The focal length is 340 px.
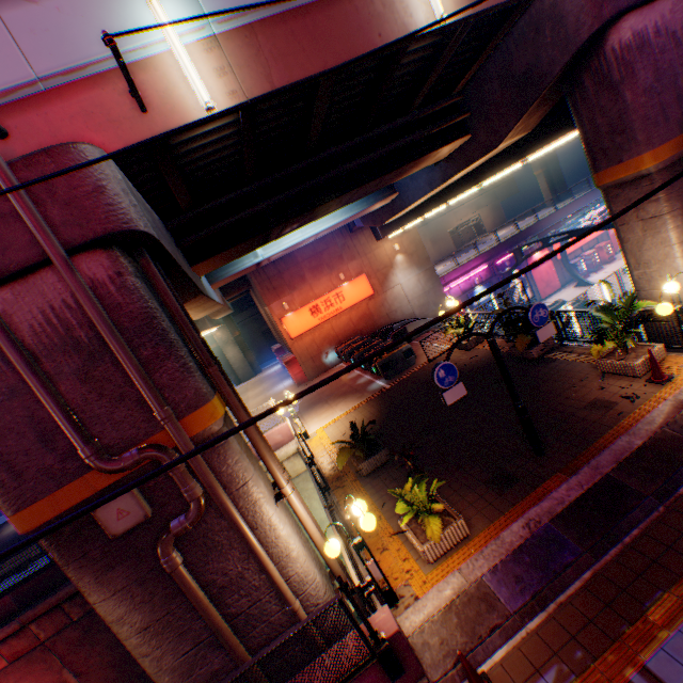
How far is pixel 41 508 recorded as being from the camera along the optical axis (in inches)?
195

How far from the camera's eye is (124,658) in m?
13.9

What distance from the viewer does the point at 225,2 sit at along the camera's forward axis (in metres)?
5.79

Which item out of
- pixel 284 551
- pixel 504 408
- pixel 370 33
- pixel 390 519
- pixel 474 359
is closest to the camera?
pixel 284 551

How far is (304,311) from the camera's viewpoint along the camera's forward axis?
22953 millimetres

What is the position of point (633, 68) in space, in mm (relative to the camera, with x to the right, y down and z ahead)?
(6357, -5938, 7438)

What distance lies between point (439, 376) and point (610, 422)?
171 inches

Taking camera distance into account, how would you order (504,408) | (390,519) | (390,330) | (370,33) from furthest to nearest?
(390,330) > (504,408) > (390,519) > (370,33)

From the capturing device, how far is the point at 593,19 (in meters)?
7.12

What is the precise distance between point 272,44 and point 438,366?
21.9 feet

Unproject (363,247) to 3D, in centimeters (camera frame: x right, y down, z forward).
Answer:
(153, -662, 2395)

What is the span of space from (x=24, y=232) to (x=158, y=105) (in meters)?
2.94

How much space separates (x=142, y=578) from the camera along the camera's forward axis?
17.8ft

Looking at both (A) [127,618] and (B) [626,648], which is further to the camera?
(A) [127,618]

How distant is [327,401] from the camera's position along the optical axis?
1803 centimetres

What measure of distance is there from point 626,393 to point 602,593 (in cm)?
509

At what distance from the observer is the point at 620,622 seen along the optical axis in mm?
4719

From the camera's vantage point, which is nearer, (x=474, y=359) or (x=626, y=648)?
(x=626, y=648)

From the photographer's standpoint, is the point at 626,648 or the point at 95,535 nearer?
the point at 626,648

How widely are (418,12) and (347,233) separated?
1688cm

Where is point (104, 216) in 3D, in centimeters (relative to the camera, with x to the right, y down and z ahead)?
(-339, -179, 487)

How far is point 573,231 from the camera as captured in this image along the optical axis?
74.0ft

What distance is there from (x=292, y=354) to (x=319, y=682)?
20.0m
